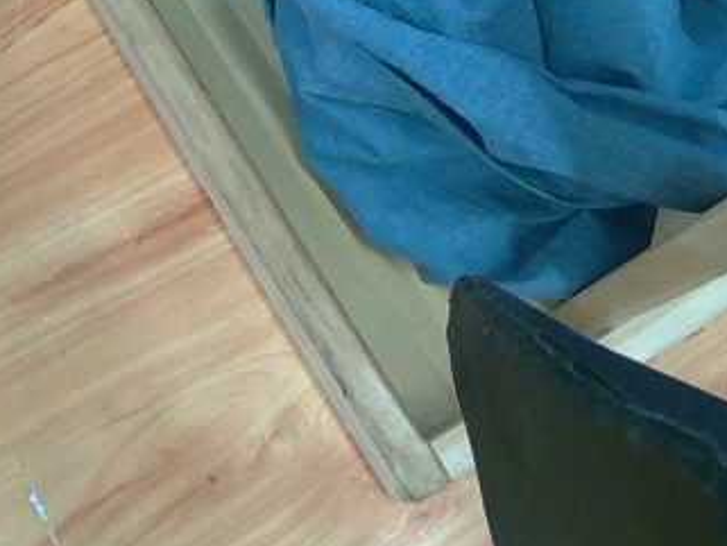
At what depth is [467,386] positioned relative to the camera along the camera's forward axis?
0.484 ft

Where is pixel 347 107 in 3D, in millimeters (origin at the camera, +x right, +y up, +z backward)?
(-6, 61, -324)

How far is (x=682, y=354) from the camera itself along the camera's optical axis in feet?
1.29

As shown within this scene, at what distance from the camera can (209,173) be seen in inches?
13.30

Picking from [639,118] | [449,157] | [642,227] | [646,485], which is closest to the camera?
[646,485]

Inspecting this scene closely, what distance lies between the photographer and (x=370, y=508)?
0.36m

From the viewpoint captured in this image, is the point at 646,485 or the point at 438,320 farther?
the point at 438,320

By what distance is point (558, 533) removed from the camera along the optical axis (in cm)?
11.2

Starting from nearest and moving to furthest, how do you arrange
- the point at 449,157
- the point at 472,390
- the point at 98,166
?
the point at 472,390, the point at 449,157, the point at 98,166

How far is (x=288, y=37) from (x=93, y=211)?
4.90 inches

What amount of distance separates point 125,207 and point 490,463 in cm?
28.0

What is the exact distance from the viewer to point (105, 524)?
352 mm

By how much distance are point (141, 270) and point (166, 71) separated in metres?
0.09

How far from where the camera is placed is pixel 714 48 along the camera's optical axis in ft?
1.00

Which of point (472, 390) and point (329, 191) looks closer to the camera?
point (472, 390)

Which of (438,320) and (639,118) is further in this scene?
(438,320)

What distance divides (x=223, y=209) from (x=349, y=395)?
9.0 centimetres

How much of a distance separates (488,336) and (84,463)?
26.5cm

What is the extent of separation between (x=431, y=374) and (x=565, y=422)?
0.26m

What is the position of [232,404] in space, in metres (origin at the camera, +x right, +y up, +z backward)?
(-0.055, -0.054, -0.368)

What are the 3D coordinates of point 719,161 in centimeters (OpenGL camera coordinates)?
(10.9, 3.5, -29.2)

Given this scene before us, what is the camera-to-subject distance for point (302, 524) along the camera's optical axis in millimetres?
360

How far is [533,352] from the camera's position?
118 mm
